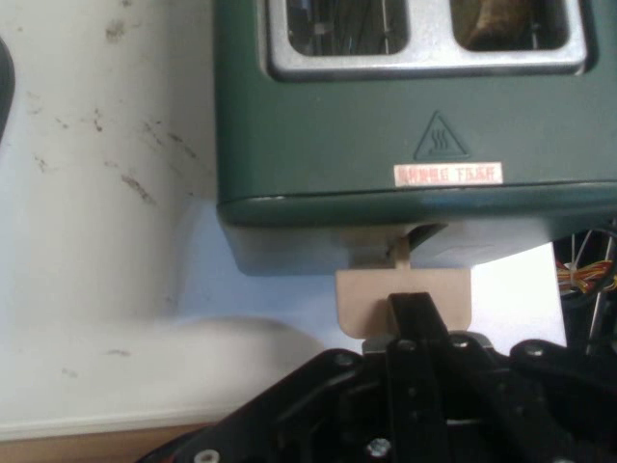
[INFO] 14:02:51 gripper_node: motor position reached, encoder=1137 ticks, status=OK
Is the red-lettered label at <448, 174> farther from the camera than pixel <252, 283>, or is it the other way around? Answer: pixel <252, 283>
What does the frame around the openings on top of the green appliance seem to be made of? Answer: It seems to be made of shiny silver metal.
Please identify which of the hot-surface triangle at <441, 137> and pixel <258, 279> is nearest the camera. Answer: the hot-surface triangle at <441, 137>
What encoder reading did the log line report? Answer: 1137 ticks
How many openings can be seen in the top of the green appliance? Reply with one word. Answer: Two
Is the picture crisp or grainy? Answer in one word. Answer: Grainy
